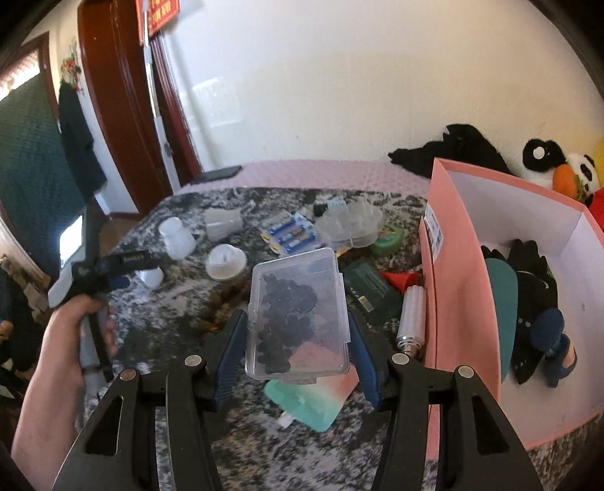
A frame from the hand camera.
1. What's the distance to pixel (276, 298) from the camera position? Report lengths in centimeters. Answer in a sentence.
Pixel (276, 298) has a depth from the camera of 13 centimeters.
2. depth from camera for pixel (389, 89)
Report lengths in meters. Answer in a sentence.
The depth of pixel (389, 89) is 0.46 meters.
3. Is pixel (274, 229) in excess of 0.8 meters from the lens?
no
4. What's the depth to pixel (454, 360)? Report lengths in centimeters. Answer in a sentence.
Pixel (454, 360) appears at a camera distance of 13 centimeters.
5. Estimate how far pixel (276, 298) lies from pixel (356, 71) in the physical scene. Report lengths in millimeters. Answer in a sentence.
From pixel (356, 71) to pixel (276, 298) it is 641 millimeters.
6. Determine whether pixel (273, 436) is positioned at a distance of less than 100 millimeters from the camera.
no
